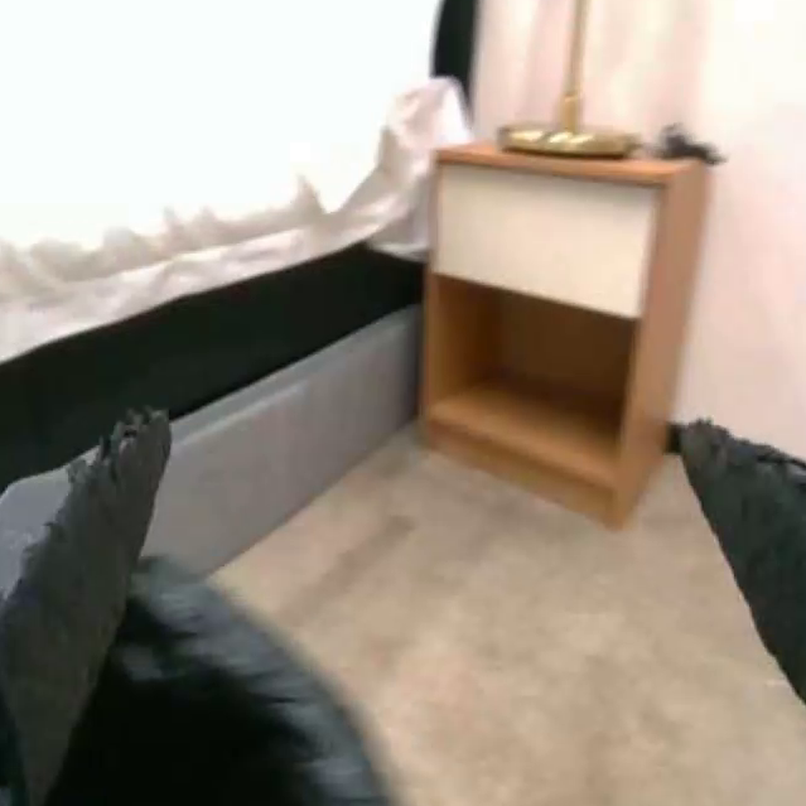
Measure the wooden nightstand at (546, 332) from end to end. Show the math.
True size ≈ 47.7 cm
Edges: (424, 323), (683, 344)
Apparent size = √((683 - 424)² + (344 - 323)²) = 260 px
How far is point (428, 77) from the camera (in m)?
1.208
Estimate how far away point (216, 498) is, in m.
0.888
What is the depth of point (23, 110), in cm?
58.7
